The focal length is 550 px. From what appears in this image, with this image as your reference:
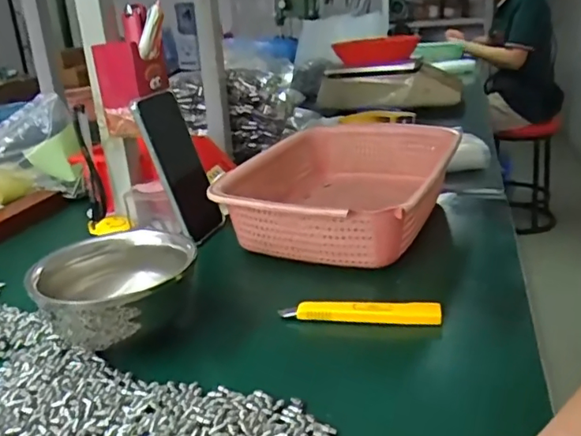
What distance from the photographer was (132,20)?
62.1 centimetres

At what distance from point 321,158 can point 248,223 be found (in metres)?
0.229

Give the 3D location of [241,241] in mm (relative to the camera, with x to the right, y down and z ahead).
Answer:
(-50, 24, 569)

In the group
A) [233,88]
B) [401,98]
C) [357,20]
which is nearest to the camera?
[233,88]

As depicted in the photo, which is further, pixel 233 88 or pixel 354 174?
pixel 233 88

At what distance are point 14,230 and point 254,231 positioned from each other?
0.398m

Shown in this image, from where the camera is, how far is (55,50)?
96.8cm

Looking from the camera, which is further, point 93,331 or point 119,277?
point 119,277

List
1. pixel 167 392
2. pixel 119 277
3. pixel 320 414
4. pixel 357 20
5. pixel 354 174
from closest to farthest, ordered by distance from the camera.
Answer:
1. pixel 167 392
2. pixel 320 414
3. pixel 119 277
4. pixel 354 174
5. pixel 357 20

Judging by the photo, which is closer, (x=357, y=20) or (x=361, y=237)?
(x=361, y=237)

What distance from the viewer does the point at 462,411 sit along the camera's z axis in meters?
0.400

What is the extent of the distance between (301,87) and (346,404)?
3.944 ft

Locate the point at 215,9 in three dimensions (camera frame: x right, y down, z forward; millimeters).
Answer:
(-114, -315, 837)

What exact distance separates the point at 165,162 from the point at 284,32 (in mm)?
2113

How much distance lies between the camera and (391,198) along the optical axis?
0.742m

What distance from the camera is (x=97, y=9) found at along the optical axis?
1.924ft

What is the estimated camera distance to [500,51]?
2.272 m

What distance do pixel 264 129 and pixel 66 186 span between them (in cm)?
32.9

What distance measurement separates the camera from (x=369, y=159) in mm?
741

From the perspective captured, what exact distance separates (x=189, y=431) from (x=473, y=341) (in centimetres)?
21.9

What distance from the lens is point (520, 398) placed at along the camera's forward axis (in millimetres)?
390

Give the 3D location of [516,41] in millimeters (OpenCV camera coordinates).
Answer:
(924, -721, 2265)

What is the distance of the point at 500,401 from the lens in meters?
0.394
